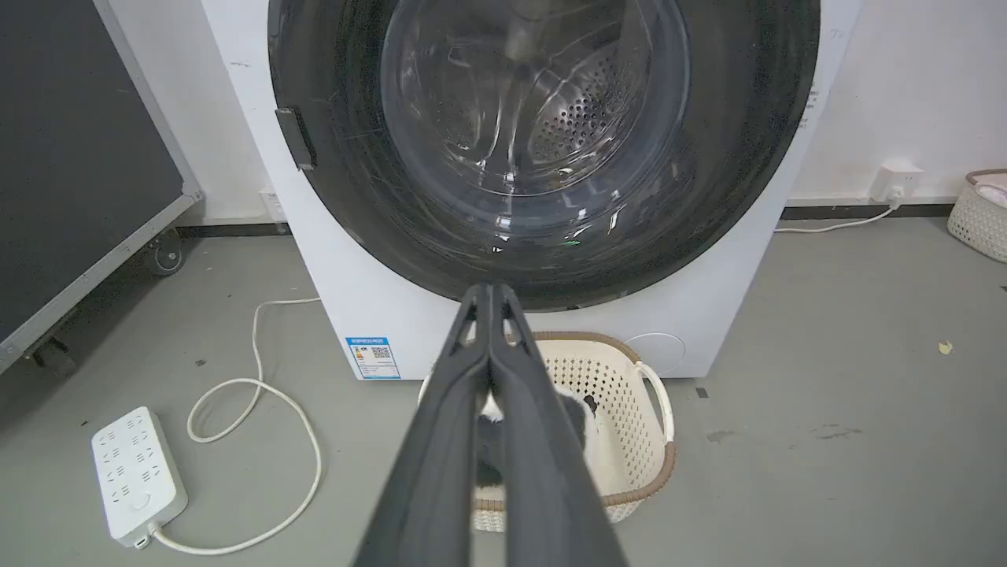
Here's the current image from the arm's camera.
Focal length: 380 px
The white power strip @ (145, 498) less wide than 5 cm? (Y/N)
N

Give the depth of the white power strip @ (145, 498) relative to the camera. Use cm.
about 53.4 cm

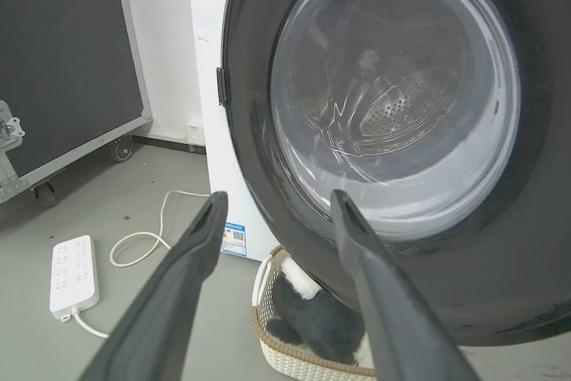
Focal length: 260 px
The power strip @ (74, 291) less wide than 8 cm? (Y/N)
N

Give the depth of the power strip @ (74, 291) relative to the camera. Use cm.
about 57.9 cm

